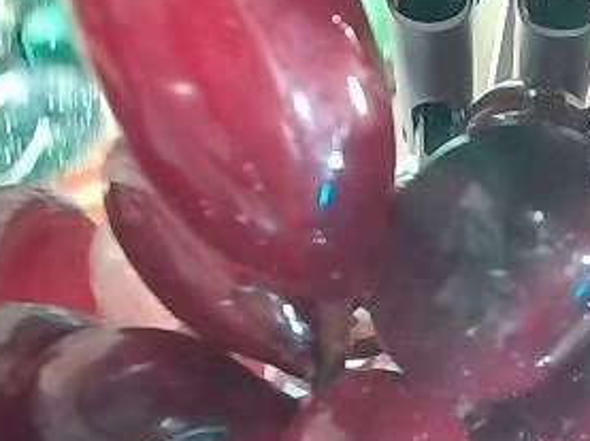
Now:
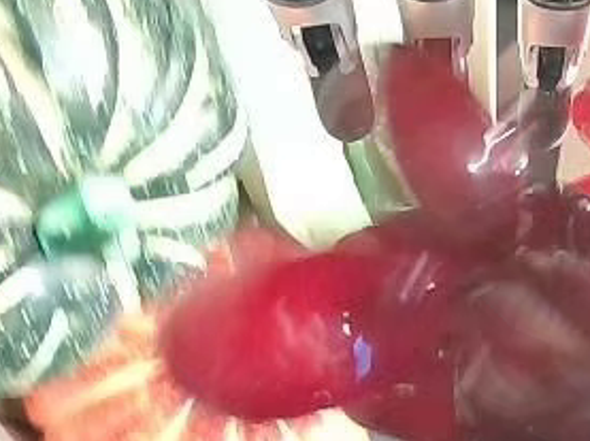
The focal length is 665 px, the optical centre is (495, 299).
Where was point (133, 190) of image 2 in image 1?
hidden
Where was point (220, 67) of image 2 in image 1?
out of view
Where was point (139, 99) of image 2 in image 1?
out of view
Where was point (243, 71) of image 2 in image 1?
out of view
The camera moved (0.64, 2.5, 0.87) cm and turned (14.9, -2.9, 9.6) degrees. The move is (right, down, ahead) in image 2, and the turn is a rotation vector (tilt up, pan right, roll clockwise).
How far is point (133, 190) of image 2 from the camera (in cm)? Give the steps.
In image 1: hidden, so can't triangulate
Depth ≈ 26.5 cm
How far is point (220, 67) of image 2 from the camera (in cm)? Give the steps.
In image 1: out of view, so can't triangulate
Depth ≈ 29.6 cm
